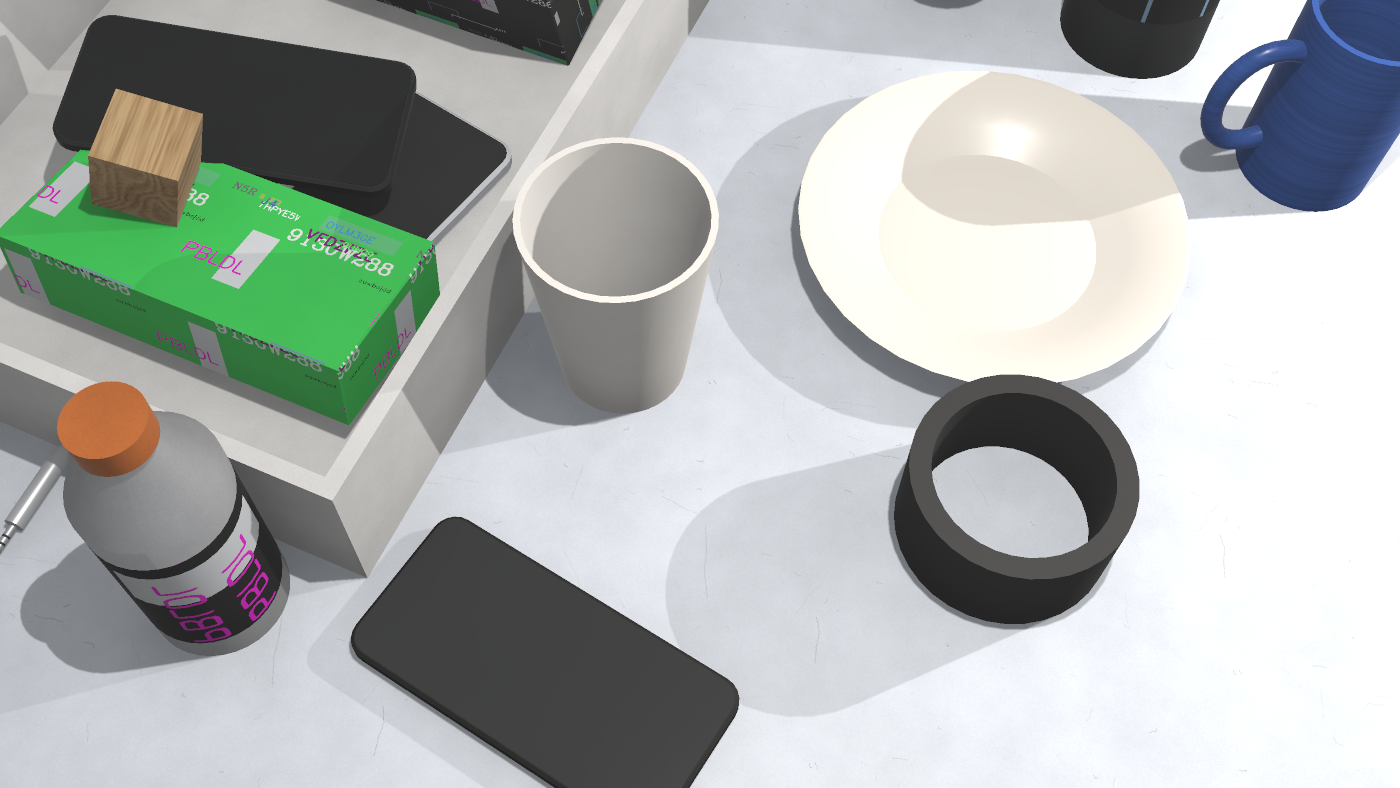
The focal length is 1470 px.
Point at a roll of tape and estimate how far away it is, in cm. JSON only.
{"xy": [1045, 436], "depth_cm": 64.3}
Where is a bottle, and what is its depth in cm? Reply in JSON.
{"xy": [170, 520], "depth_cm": 51.5}
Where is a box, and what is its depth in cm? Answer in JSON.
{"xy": [234, 281], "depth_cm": 63.7}
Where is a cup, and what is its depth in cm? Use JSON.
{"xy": [617, 248], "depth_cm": 65.8}
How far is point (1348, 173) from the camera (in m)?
0.706
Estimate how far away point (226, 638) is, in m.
0.594
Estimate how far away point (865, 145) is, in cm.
73.0
